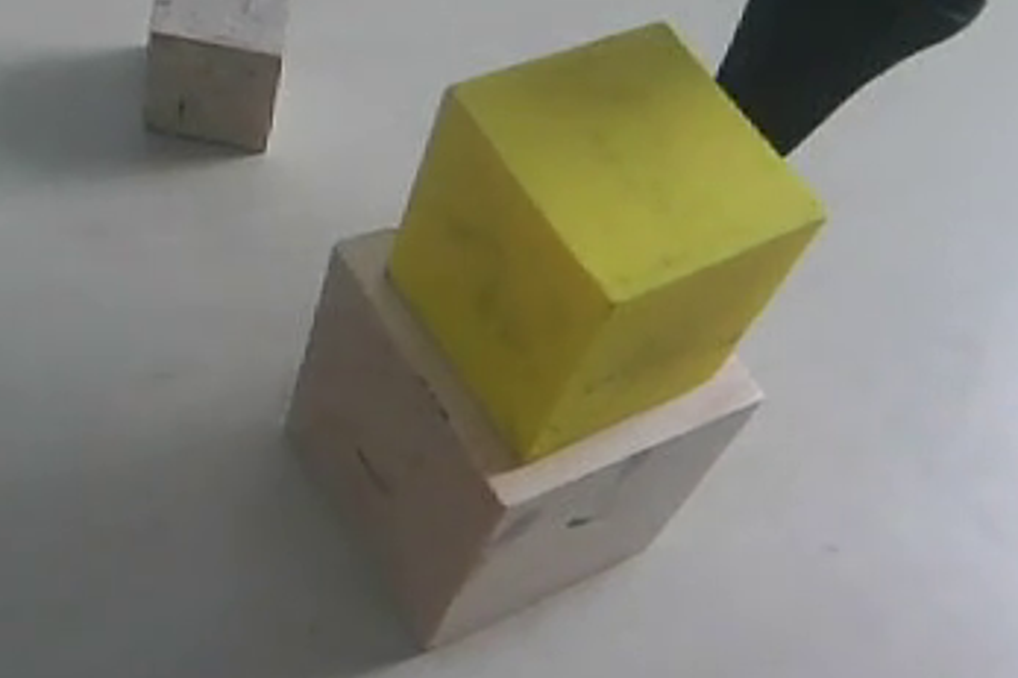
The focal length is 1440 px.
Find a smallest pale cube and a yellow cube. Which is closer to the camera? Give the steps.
Smallest pale cube: pixel (218, 10), depth ≈ 42.6 cm
Yellow cube: pixel (605, 224), depth ≈ 28.1 cm
Depths: 28.1 < 42.6
Closer to the camera: yellow cube
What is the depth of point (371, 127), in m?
0.473
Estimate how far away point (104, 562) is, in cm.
37.3
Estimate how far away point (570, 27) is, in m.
0.521
